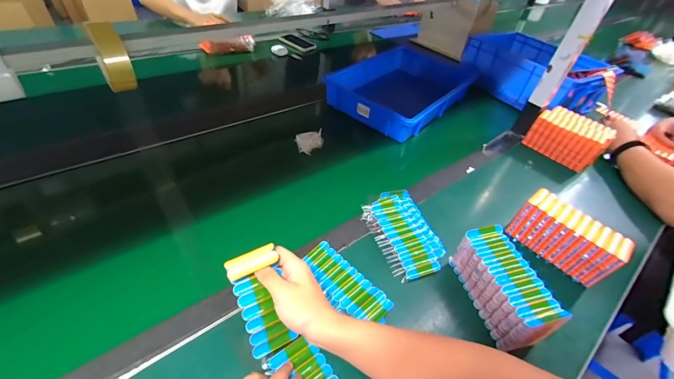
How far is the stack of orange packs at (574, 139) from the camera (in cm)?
82.5
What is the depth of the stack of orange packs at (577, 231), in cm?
53.7
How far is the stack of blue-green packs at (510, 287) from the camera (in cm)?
46.2
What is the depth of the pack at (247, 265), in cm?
38.8
